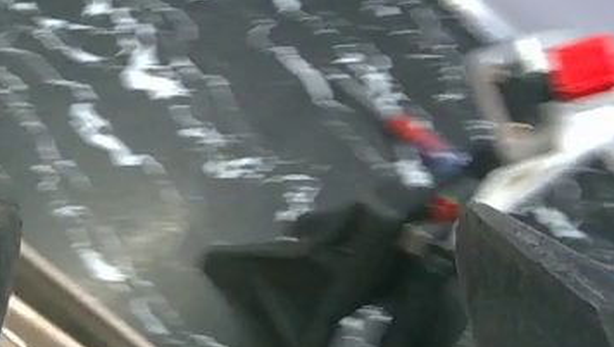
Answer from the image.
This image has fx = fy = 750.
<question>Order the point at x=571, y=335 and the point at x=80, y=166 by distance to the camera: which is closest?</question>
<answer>point at x=571, y=335</answer>
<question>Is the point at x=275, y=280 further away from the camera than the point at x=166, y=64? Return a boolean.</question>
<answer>false</answer>
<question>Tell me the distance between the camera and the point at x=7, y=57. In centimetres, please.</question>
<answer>45.4</answer>
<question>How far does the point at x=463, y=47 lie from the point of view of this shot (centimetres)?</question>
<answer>57.9</answer>
